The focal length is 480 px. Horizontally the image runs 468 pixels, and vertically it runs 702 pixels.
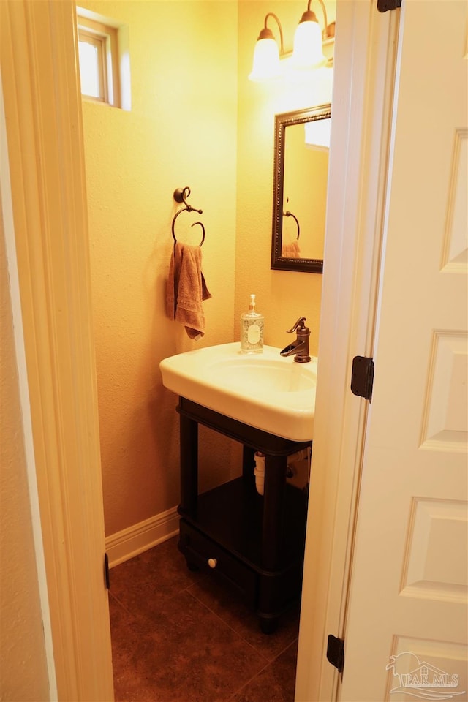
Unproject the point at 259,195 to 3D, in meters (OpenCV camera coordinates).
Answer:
(0.11, -0.67, 2.05)

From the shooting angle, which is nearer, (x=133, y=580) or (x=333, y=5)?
(x=333, y=5)

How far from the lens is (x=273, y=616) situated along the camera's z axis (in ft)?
5.44

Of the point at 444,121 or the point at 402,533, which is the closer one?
the point at 444,121

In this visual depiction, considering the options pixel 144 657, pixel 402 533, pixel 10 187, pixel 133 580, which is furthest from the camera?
pixel 133 580

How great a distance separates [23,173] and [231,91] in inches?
70.2

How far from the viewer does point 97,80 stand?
5.82 feet

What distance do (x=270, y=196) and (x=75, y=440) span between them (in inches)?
64.3

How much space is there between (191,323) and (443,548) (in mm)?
1222

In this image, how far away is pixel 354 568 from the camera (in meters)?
1.12

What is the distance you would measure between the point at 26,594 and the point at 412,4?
1.12 metres

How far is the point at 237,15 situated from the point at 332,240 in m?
1.43

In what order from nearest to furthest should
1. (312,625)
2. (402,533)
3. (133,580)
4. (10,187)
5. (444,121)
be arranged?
(10,187), (444,121), (402,533), (312,625), (133,580)

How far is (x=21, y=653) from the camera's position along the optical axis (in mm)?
616

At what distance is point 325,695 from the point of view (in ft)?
4.18

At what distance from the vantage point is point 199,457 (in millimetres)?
2266

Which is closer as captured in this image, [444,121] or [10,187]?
[10,187]

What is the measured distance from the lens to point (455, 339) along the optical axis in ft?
3.08

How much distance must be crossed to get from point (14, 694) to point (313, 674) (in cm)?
96

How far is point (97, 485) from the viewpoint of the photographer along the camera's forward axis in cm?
65

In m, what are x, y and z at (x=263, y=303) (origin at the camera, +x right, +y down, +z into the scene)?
(0.13, -0.21, 2.12)

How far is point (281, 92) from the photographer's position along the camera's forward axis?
6.13ft

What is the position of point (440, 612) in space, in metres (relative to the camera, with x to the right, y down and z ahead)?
(0.46, 0.58, 1.06)
